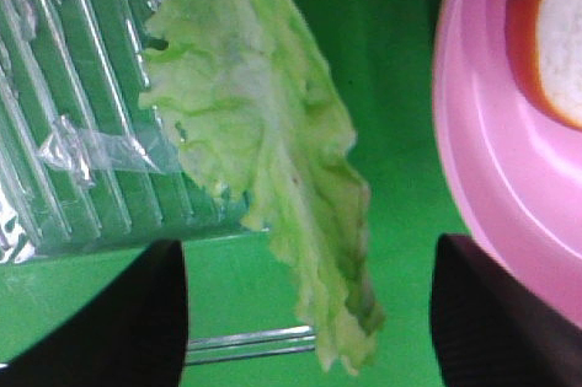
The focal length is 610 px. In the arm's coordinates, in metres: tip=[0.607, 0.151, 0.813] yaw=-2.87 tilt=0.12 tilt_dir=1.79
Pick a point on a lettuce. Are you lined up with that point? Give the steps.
Lettuce: pixel (254, 125)
Spot straight below the gripper: (304, 105)
Gap right in the image: about -0.015 m
Gap up in the image: about -0.002 m
Image right, in the arm's axes = (cos(yaw), sin(yaw)) = (cos(-2.87), sin(-2.87)) = (-0.963, -0.268)
Image up, in the arm's axes = (-sin(yaw), cos(yaw)) = (0.268, -0.963)
Move = gap right * image right + gap up * image up = -0.015 * (-0.963, -0.268) + (-0.002) * (0.268, -0.963) = (0.014, 0.006) m
New position = tip + move = (0.607, 0.151) + (0.014, 0.006) = (0.621, 0.157) m
Distance to move = sqrt(0.014^2 + 0.006^2) = 0.015 m
Lined up (within 0.02 m)? 0.015 < 0.02, so yes
